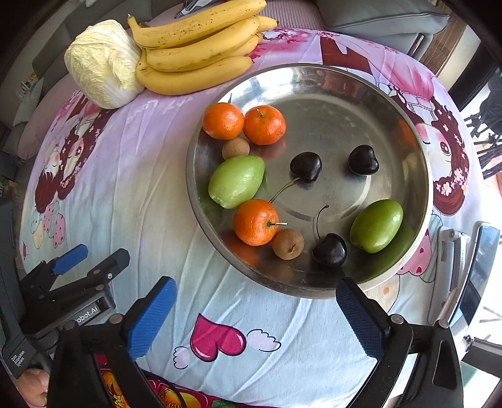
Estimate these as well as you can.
Q: Taking the cartoon-printed cloth seen at (x=107, y=186) as the fixed target, in which direction, right or left, must the green fruit seen at (x=234, y=183) travel within the frame?
A: Left.
Q: Is the green fruit seen at (x=234, y=183) too wide to fit in the gripper, which opens to 0.6 inches?
A: Yes.
Q: In the wrist camera image, does the green fruit seen at (x=234, y=183) need to be moved right or left to be at the steel bowl seen at (x=333, y=112)?
A: Right.
Q: In screen terms, is the green fruit seen at (x=234, y=183) up or down from the steel bowl seen at (x=333, y=112)?
A: Down.
Q: The steel bowl seen at (x=333, y=112) stays where it is. Does the cartoon-printed cloth seen at (x=107, y=186) need to move up or down in the image to get there?
A: Up.
